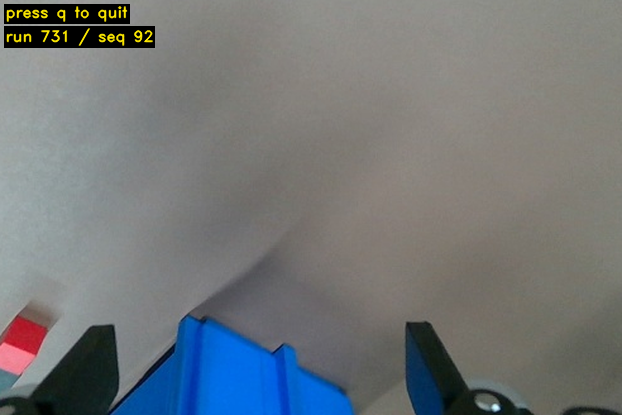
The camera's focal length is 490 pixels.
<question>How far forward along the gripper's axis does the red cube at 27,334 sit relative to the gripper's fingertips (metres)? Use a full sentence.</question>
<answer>In the pointing direction, the distance still to close between the jaws and the red cube at 27,334 is 0.314 m.</answer>
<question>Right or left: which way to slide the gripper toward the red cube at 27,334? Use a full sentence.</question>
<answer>In this image, the red cube at 27,334 sits on the gripper's left.</answer>
